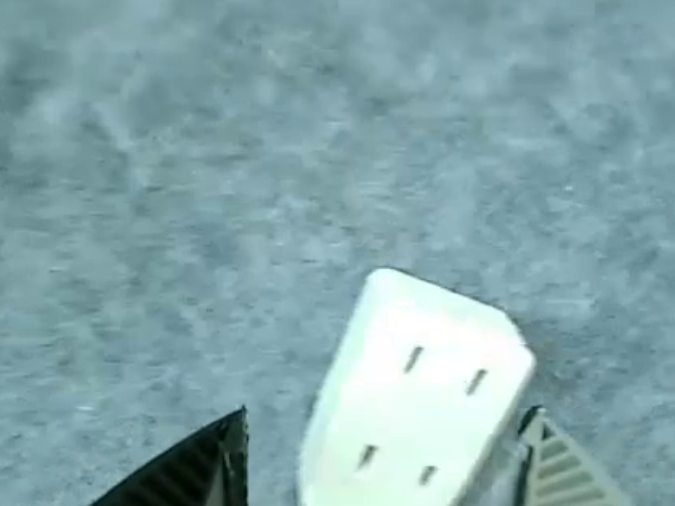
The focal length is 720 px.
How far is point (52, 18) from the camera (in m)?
0.118
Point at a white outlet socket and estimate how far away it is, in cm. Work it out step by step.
Position in the image: (416, 404)
Endpoints: (323, 385), (487, 454)
Apparent size = sqrt((487 - 323)^2 + (454 - 385)^2) = 178 px
True size: about 3.3 cm
Distance = focal length * true size / apparent size = 720 * 3.3 / 178 = 13.3 cm
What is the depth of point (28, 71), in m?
0.122
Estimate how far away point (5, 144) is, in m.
0.128
